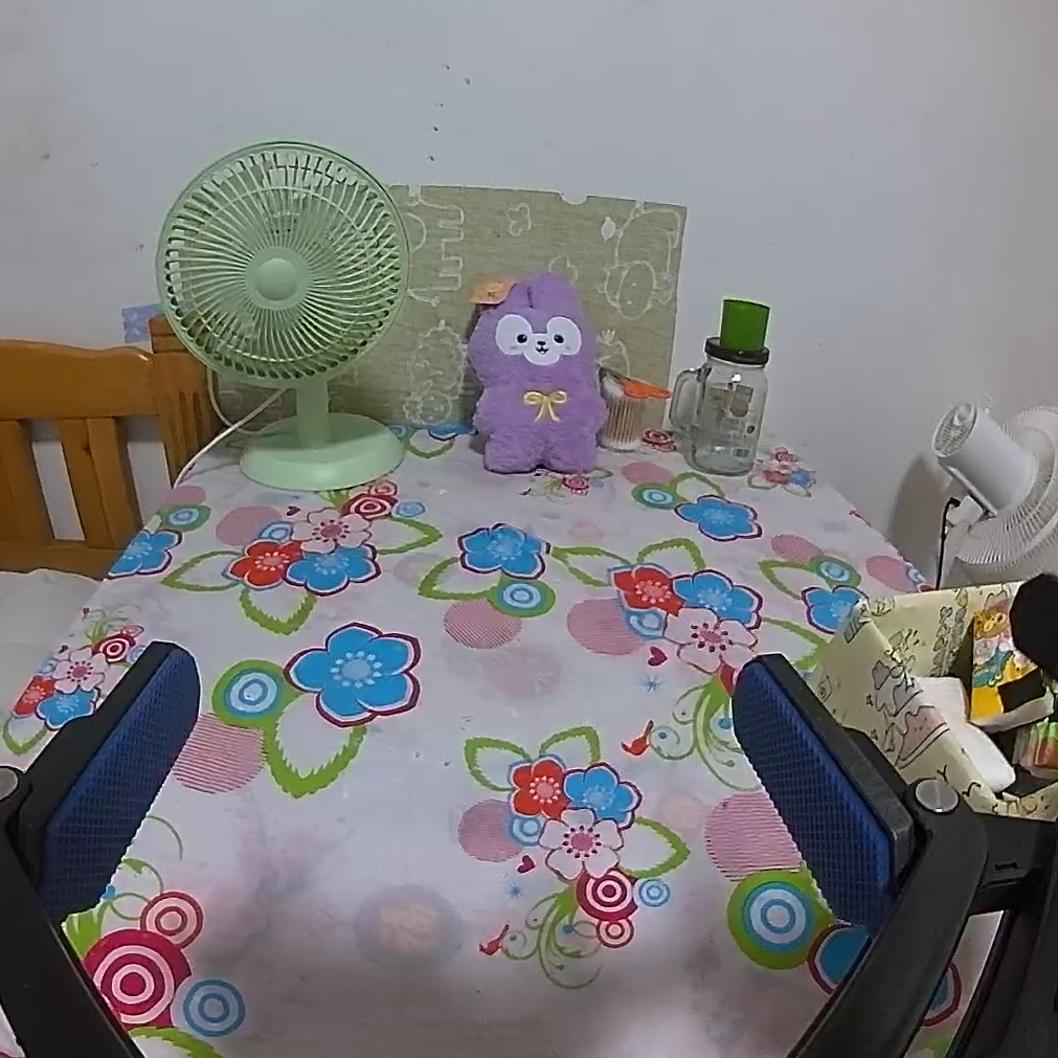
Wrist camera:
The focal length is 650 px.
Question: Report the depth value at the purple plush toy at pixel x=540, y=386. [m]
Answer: 0.648 m

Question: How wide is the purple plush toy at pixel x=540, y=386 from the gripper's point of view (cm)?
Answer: 13.5 cm

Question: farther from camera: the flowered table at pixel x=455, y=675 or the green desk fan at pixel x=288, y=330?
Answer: The green desk fan

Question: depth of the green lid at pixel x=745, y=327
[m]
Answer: 0.618 m

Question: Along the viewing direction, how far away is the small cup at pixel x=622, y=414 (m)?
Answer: 0.708 m

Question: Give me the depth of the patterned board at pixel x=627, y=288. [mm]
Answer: 735 mm

